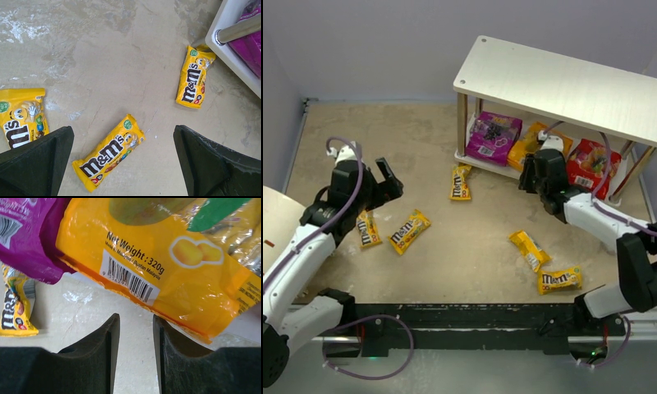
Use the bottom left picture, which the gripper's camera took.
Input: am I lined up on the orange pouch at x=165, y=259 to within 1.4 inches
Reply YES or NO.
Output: NO
